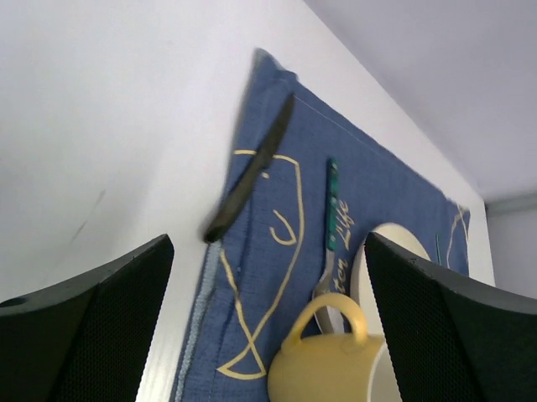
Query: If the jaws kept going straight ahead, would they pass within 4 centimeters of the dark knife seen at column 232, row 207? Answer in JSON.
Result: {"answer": false}
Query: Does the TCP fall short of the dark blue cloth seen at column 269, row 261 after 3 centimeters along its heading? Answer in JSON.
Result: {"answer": true}
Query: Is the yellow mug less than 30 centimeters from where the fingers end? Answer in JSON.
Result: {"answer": true}
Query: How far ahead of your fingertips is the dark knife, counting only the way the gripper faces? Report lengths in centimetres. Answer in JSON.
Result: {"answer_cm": 9.2}
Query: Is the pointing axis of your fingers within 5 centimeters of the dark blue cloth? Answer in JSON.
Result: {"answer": false}
